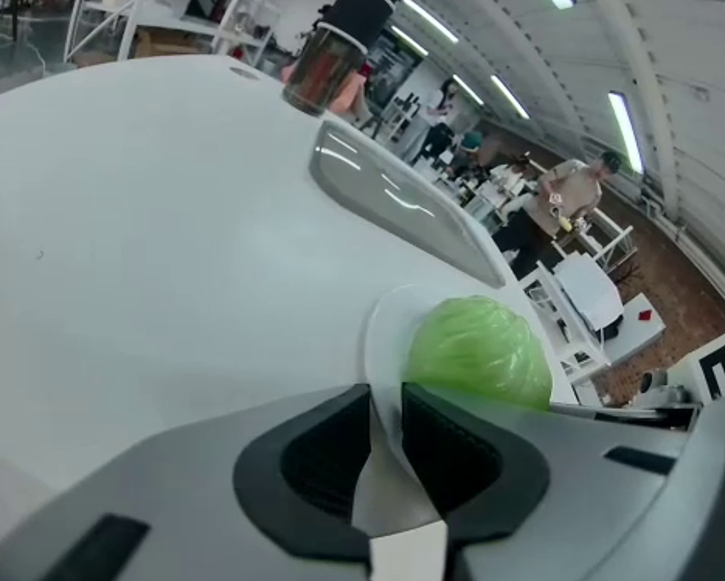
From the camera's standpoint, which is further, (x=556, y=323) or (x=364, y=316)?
(x=556, y=323)

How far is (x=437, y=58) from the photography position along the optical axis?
13.132ft

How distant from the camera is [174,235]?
106 millimetres

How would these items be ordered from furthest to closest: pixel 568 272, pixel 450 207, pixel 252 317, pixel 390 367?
pixel 568 272 → pixel 450 207 → pixel 390 367 → pixel 252 317

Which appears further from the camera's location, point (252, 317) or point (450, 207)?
point (450, 207)

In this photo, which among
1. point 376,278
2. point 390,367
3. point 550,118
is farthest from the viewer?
point 550,118

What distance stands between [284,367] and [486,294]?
29.7 centimetres

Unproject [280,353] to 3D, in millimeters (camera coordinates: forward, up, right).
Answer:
(108, -30, -39)

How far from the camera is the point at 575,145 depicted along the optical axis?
2.88 m

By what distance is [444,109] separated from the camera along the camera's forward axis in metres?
2.57

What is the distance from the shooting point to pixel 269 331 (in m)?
0.11

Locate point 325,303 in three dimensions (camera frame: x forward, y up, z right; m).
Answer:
(0.140, -0.008, -0.022)

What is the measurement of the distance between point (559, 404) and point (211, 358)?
0.21m

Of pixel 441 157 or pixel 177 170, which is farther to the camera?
pixel 441 157

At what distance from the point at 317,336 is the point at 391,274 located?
0.10 meters

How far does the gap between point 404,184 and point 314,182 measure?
0.751 feet

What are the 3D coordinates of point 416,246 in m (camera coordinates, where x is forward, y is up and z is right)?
(0.258, 0.050, 0.062)

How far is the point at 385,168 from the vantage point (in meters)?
0.38

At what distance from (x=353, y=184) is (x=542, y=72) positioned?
4412 mm

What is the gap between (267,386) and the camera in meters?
0.10

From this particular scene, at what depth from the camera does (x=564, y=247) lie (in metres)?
3.22

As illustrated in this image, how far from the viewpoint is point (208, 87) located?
20.7cm

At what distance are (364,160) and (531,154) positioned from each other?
556.5cm
